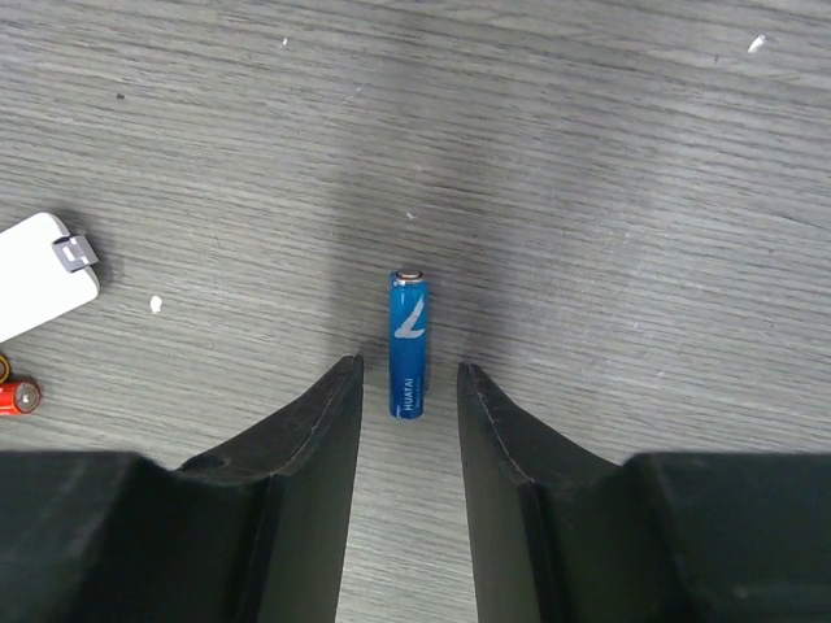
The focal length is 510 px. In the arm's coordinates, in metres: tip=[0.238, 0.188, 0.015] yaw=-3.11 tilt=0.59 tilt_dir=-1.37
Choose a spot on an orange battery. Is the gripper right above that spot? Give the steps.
Orange battery: pixel (21, 395)
Where the gripper would land: (407, 372)
Offset right in the image ≈ -0.122 m
Offset up in the image ≈ -0.011 m
Image right, in the arm's axes = (cos(yaw), sin(yaw)) = (cos(-3.11), sin(-3.11)) = (-1.000, -0.032)
Image up, in the arm's axes = (-sin(yaw), cos(yaw)) = (0.032, -1.000)
Move = offset right × image right + offset up × image up = -0.122 × (-1.000, -0.032) + (-0.011) × (0.032, -1.000) = (0.122, 0.015) m
New position = tip + move = (0.238, 0.188) + (0.122, 0.015) = (0.360, 0.203) m
Distance to move = √(0.122² + 0.015²) = 0.123 m
Lined up (within 0.02 m)? 0.123 ≥ 0.02, so no
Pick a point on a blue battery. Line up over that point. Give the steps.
Blue battery: pixel (408, 284)
Where the gripper would land: (407, 372)
Offset right in the image ≈ 0.001 m
Offset up in the image ≈ 0.028 m
Image right, in the arm's axes = (cos(yaw), sin(yaw)) = (cos(-3.11), sin(-3.11)) = (-1.000, -0.032)
Image up, in the arm's axes = (-sin(yaw), cos(yaw)) = (0.032, -1.000)
Move = offset right × image right + offset up × image up = 0.001 × (-1.000, -0.032) + 0.028 × (0.032, -1.000) = (0.000, -0.028) m
New position = tip + move = (0.238, 0.188) + (0.000, -0.028) = (0.238, 0.160) m
Distance to move = √(0.000² + (-0.028)²) = 0.028 m
Already lined up (within 0.02 m)? 0.028 ≥ 0.02, so no
